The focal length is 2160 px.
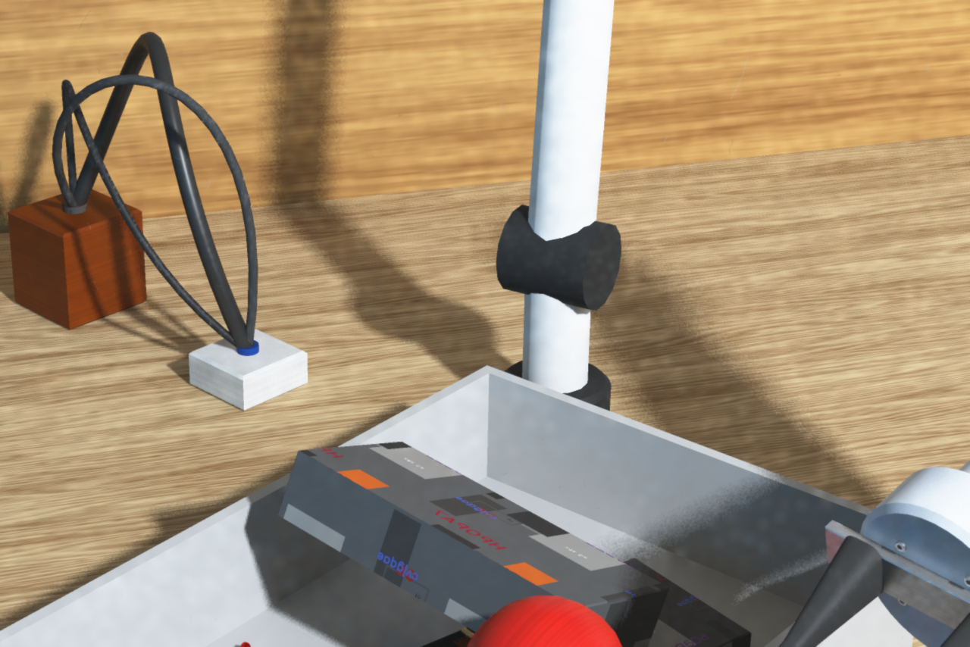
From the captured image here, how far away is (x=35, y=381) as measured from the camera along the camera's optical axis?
145.3 centimetres

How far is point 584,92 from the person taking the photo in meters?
1.30

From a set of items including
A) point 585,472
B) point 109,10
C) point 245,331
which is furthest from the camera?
point 109,10

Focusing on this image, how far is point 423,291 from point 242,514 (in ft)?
1.51

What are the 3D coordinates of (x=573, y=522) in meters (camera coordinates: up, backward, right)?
(-0.119, -1.293, 0.053)

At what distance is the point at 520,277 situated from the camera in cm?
134.4

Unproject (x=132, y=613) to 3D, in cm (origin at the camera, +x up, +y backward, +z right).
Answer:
(-14.9, -111.2, -18.1)

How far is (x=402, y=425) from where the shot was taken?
125.4 cm

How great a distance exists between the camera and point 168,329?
1.53 meters

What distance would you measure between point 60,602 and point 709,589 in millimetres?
373

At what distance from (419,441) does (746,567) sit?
20.4 centimetres

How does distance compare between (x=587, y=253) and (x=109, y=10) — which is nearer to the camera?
(x=587, y=253)

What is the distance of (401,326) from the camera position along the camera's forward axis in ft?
5.05

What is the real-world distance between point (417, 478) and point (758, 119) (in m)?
0.80

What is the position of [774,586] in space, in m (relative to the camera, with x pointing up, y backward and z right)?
(-0.149, -1.223, 0.164)

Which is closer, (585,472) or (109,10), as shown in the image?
(585,472)

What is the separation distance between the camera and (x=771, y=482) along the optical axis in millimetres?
1199

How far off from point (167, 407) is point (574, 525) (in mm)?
301

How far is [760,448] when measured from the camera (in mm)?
1387

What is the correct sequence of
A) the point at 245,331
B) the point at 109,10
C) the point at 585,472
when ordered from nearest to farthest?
the point at 585,472
the point at 245,331
the point at 109,10

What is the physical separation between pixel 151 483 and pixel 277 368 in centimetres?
13.7

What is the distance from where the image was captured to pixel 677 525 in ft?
4.12
